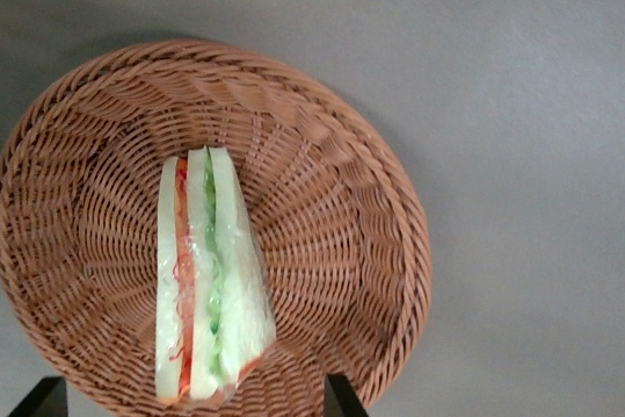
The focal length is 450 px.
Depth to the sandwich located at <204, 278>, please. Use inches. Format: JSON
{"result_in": 9.9}

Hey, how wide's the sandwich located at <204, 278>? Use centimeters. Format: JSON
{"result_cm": 6.4}

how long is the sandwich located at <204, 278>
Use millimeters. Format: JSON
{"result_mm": 152}

